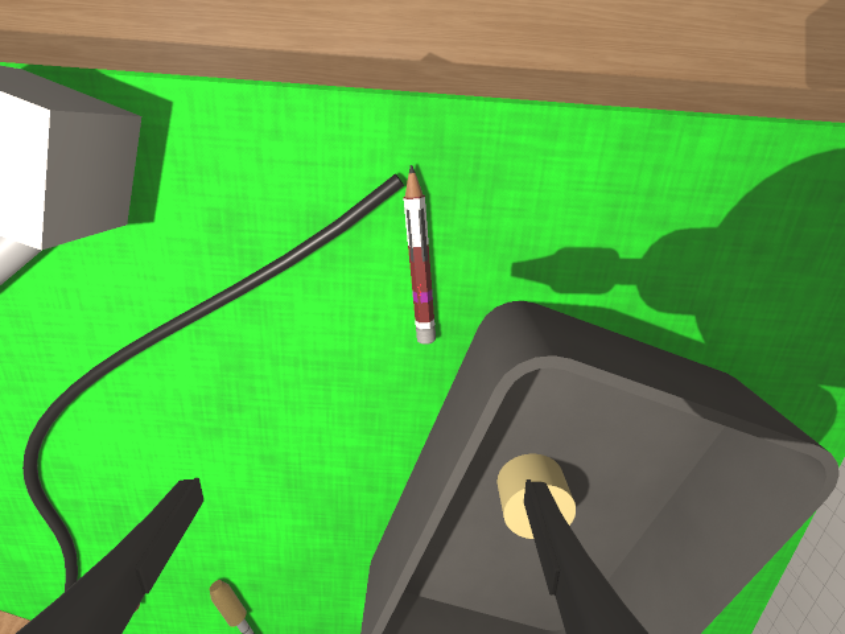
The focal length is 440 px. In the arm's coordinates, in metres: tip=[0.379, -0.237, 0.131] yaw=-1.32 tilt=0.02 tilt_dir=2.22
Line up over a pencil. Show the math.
Pencil: at (419, 259)
Going straight down, the gripper lands at: (404, 265)
Offset right in the picture: about 0.008 m
Offset up in the picture: about 0.006 m
Picture right, in the arm's axes = (cos(yaw), sin(yaw)) = (cos(-1.32), sin(-1.32)) = (0.248, -0.969)
Picture up, in the arm's axes = (-sin(yaw), cos(yaw)) = (0.969, 0.248)
Move = offset right * picture right + offset up * picture up = 0.008 * (0.248, -0.969) + 0.006 * (0.969, 0.248) = (0.008, -0.006) m
Goal = tip + move = (0.379, -0.237) + (0.008, -0.006) = (0.387, -0.243) m
Length of the move = sqrt(0.008^2 + (-0.006)^2) = 0.010 m
Lined up before moving (within 0.02 m)? 0.010 < 0.02, so yes
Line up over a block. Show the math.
Block: at (61, 161)
Going straight down, the gripper lands at: (404, 265)
Offset right in the picture: about -0.127 m
Offset up in the picture: about 0.051 m
Picture right, in the arm's axes = (cos(yaw), sin(yaw)) = (cos(-1.32), sin(-1.32)) = (0.248, -0.969)
Picture up, in the arm's axes = (-sin(yaw), cos(yaw)) = (0.969, 0.248)
Move = offset right * picture right + offset up * picture up = -0.127 * (0.248, -0.969) + 0.051 * (0.969, 0.248) = (0.018, 0.136) m
Goal = tip + move = (0.379, -0.237) + (0.018, 0.136) = (0.397, -0.101) m
Length of the move = sqrt(0.018^2 + 0.136^2) = 0.137 m
Lined up before moving (within 0.02 m)? 0.137 >= 0.02, so no
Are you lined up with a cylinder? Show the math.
Cylinder: at (515, 488)
Going straight down, the gripper lands at: (404, 265)
Offset right in the picture: about 0.064 m
Offset up in the picture: about -0.122 m
Picture right, in the arm's axes = (cos(yaw), sin(yaw)) = (cos(-1.32), sin(-1.32)) = (0.248, -0.969)
Picture up, in the arm's axes = (-sin(yaw), cos(yaw)) = (0.969, 0.248)
Move = offset right * picture right + offset up * picture up = 0.064 * (0.248, -0.969) + (-0.122) * (0.969, 0.248) = (-0.102, -0.092) m
Goal = tip + move = (0.379, -0.237) + (-0.102, -0.092) = (0.277, -0.329) m
Length of the move = sqrt((-0.102)^2 + (-0.092)^2) = 0.137 m
Lined up (within 0.02 m)? 0.137 >= 0.02, so no
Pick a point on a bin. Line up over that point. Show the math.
Bin: at (622, 469)
Going straight down, the gripper lands at: (404, 265)
Offset right in the picture: about 0.135 m
Offset up in the picture: about -0.126 m
Picture right, in the arm's axes = (cos(yaw), sin(yaw)) = (cos(-1.32), sin(-1.32)) = (0.248, -0.969)
Picture up, in the arm's axes = (-sin(yaw), cos(yaw)) = (0.969, 0.248)
Move = offset right * picture right + offset up * picture up = 0.135 * (0.248, -0.969) + (-0.126) * (0.969, 0.248) = (-0.089, -0.162) m
Goal = tip + move = (0.379, -0.237) + (-0.089, -0.162) = (0.290, -0.399) m
Length of the move = sqrt((-0.089)^2 + (-0.162)^2) = 0.185 m
Lined up before moving (within 0.02 m)? 0.185 >= 0.02, so no
